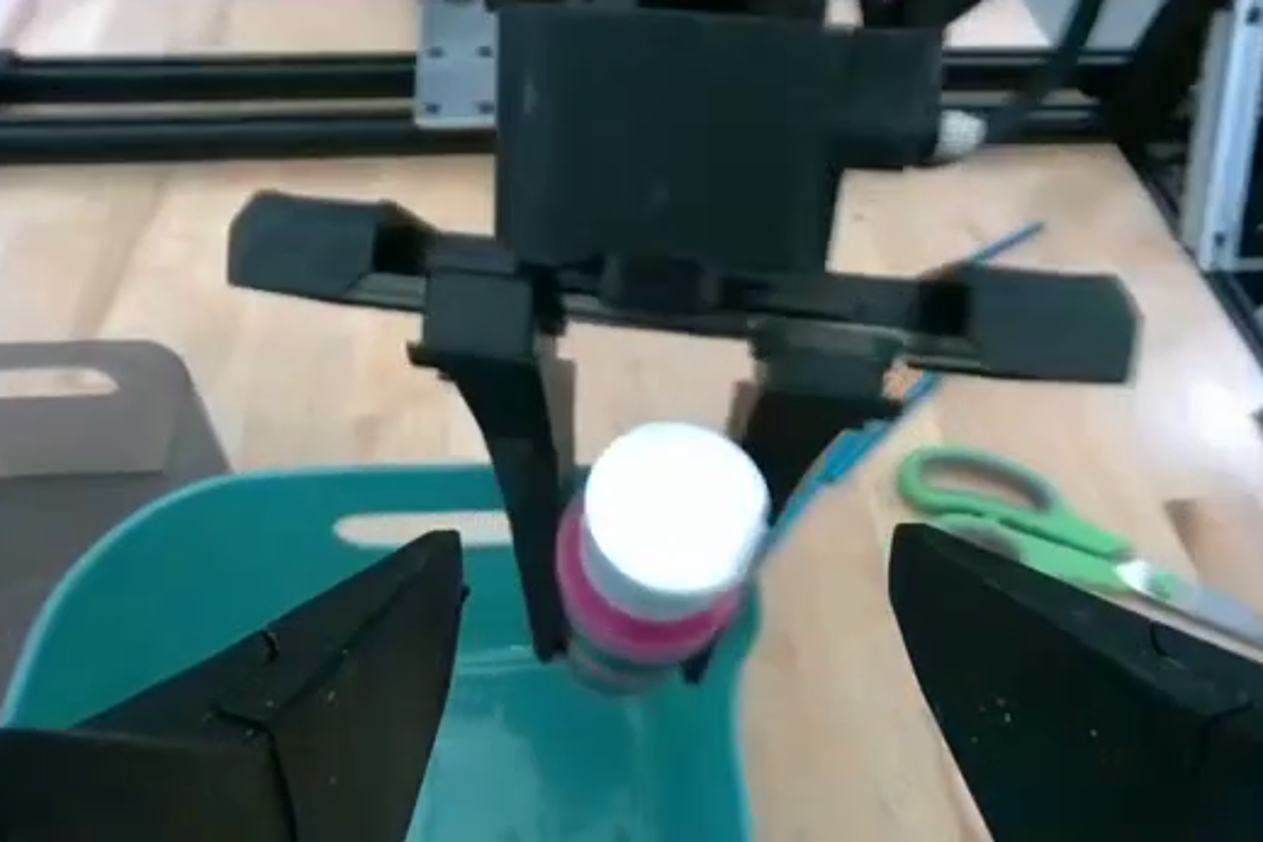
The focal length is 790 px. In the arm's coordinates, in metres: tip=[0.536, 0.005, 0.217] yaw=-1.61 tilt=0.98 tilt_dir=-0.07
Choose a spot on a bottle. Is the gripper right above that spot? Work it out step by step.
Bottle: at (653, 553)
Going straight down, the gripper lands at: (665, 575)
Offset right in the picture ≈ -0.001 m
Offset up in the picture ≈ 0.003 m
Picture right, in the arm's axes = (cos(yaw), sin(yaw)) = (cos(-1.61), sin(-1.61)) = (-0.039, -0.999)
Picture up, in the arm's axes = (-sin(yaw), cos(yaw)) = (0.999, -0.039)
Move = offset right * picture right + offset up * picture up = -0.001 * (-0.039, -0.999) + 0.003 * (0.999, -0.039) = (0.003, 0.001) m
New position = tip + move = (0.536, 0.005) + (0.003, 0.001) = (0.539, 0.006) m
Length of the move = sqrt(0.003^2 + 0.001^2) = 0.003 m
Lined up (within 0.02 m)? 0.003 < 0.02, so yes
